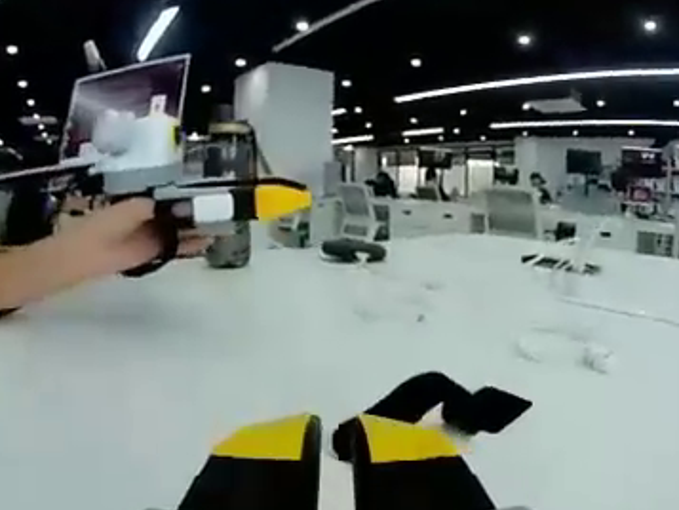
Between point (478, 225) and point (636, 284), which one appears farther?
point (478, 225)

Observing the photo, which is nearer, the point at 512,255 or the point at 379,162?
the point at 512,255

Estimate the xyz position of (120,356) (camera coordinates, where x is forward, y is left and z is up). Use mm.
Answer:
(250, 155, -74)

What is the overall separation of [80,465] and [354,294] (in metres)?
0.37

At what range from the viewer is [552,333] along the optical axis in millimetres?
331

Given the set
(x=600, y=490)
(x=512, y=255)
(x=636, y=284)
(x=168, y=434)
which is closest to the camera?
(x=600, y=490)

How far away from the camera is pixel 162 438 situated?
0.535 ft

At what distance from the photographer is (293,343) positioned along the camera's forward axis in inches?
11.98

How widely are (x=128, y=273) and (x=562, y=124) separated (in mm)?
6074

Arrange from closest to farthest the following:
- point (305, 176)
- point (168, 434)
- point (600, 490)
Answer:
1. point (600, 490)
2. point (168, 434)
3. point (305, 176)

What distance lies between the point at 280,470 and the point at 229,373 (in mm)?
173

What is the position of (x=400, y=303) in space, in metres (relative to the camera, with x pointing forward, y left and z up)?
(0.432, -0.066, -0.053)

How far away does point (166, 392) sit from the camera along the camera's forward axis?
0.686 feet

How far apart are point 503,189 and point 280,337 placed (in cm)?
240.9

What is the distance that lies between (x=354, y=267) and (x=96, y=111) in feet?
2.40

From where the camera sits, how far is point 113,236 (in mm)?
301

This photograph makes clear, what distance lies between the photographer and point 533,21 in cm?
331.0

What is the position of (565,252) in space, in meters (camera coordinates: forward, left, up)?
(0.811, -0.514, 0.004)

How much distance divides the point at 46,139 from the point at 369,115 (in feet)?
15.97

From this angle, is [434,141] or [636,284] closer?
[636,284]

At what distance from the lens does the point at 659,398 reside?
188 mm

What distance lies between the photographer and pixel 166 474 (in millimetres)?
136

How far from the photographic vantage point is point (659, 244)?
1747 mm
